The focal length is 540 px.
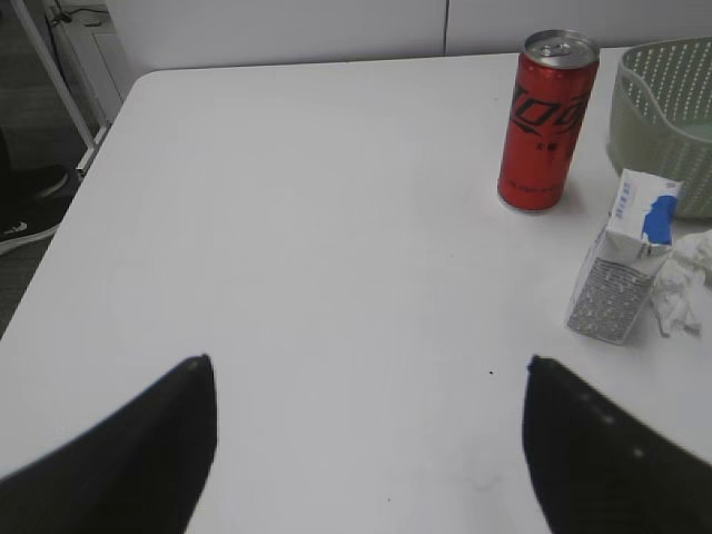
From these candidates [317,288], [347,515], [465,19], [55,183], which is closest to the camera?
[347,515]

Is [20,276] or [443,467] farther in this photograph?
[20,276]

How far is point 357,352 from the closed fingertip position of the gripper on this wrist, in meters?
0.289

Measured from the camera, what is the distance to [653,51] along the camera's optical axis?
499mm

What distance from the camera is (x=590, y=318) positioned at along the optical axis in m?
0.392

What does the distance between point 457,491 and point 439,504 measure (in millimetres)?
14

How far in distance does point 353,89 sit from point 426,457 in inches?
17.52

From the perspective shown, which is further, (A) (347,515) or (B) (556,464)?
(A) (347,515)

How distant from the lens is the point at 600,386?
14.91 inches

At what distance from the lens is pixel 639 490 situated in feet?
0.239

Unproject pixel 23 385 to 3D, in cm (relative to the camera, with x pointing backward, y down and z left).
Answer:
(-40.0, 9.7, 24.4)

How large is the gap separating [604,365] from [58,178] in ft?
5.491

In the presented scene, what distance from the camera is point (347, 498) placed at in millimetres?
337

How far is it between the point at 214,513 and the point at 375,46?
558mm

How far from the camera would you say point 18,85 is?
2.079 m

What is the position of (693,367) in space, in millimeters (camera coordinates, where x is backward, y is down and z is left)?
(-385, 81, -234)

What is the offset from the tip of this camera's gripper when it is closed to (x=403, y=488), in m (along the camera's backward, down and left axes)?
(-0.219, 0.114, -0.025)

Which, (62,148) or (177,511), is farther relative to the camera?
(62,148)

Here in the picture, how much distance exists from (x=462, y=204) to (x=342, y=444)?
251 millimetres

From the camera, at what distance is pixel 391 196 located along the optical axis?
1.706ft

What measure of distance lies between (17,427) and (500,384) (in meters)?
0.335

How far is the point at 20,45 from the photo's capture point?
2291 millimetres

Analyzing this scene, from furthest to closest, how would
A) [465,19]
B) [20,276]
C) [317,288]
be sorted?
[20,276] → [465,19] → [317,288]

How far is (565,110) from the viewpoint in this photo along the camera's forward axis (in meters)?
0.407

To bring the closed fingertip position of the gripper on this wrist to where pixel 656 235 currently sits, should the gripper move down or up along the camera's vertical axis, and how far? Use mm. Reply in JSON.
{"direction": "up", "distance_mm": 42}

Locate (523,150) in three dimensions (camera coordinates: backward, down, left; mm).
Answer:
(-450, -83, -135)

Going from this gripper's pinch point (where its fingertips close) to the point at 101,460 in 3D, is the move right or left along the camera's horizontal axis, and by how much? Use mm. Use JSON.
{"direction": "left", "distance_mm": 39}
